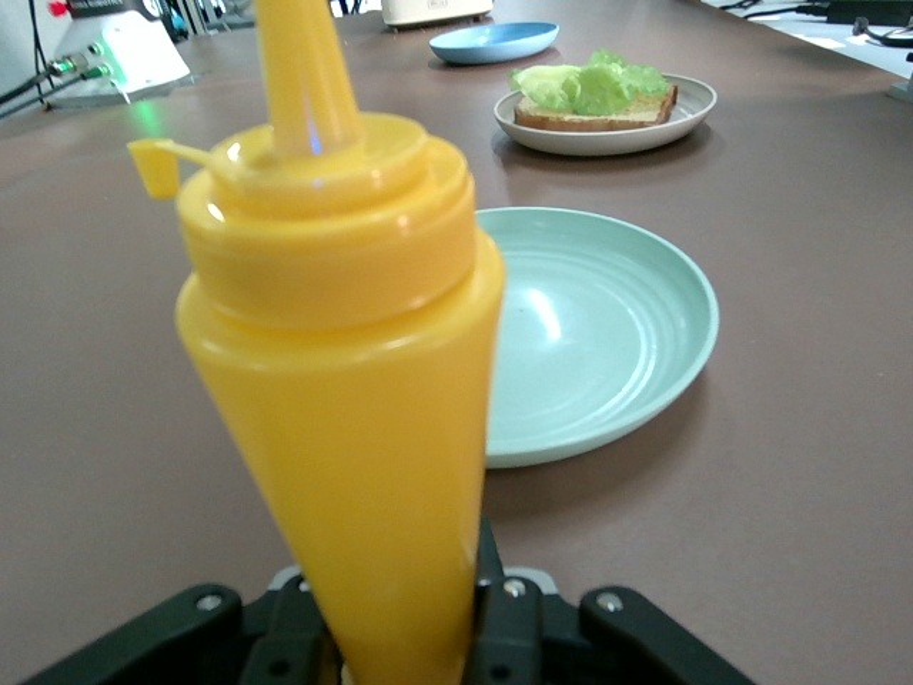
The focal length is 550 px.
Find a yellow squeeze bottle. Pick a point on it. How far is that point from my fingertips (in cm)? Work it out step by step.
Where the fingertips would meet: at (423, 546), depth ≈ 16.4 cm
Yellow squeeze bottle: at (340, 298), depth ≈ 5.9 cm
Forward = object depth - fingertip depth = 5.9 - 16.4 = -10.5 cm
Right of the fingertips ≈ -0.2 cm
Down from the fingertips ≈ -6.5 cm
Total distance = √(forward² + right² + down²) = √((-10.5)² + (-0.2)² + (-6.5)²) = 12.4 cm
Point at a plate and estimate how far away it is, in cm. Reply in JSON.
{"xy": [609, 317], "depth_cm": 27.5}
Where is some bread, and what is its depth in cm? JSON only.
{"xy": [648, 110], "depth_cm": 47.4}
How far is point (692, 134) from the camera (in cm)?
48.2
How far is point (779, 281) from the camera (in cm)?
29.6
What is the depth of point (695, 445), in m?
0.215
